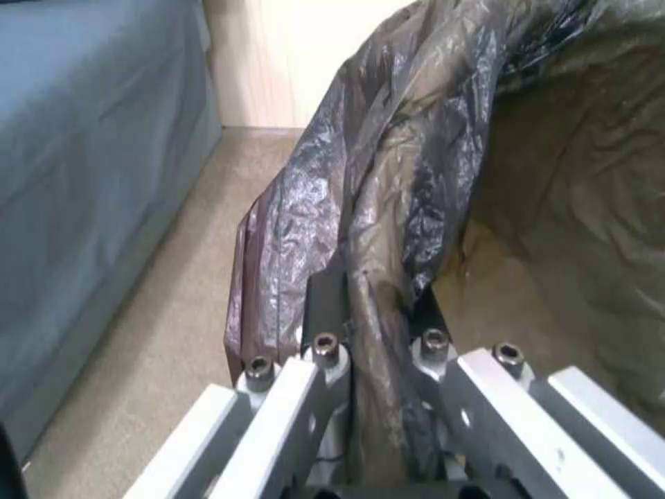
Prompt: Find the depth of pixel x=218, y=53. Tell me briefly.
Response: Roughly 74.0 centimeters from the viewpoint.

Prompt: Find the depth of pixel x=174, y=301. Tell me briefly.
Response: Roughly 54.5 centimeters from the viewpoint.

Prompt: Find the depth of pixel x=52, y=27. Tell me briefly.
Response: Roughly 43.9 centimeters from the viewpoint.

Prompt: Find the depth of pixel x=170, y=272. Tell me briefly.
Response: Roughly 58.2 centimeters from the viewpoint.

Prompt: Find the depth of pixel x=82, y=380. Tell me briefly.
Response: Roughly 47.1 centimeters from the viewpoint.

